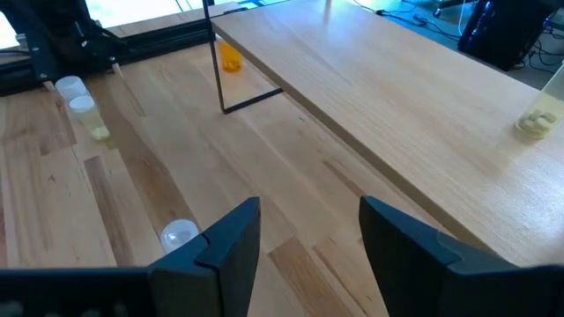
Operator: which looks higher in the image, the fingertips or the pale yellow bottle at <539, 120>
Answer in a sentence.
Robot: The pale yellow bottle at <539, 120> is higher in the image.
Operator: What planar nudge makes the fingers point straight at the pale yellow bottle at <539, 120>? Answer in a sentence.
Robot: Aligning the claw with the pale yellow bottle at <539, 120> in the gripper's frame takes 18.3 cm to the right and 0.8 cm up.
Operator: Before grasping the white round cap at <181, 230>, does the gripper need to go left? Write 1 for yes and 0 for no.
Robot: 1
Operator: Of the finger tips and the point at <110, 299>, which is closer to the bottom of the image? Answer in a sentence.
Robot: The point at <110, 299> is closer to the bottom edge than the finger tips.
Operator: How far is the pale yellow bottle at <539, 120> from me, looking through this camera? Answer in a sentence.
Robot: Relative to the camera, the pale yellow bottle at <539, 120> sits at a depth of 21.9 cm.
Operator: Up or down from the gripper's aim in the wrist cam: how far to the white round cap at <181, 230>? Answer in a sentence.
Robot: Seen from the wrist camera, the white round cap at <181, 230> sits off the gripper axis vertically, at 9.1 cm down.
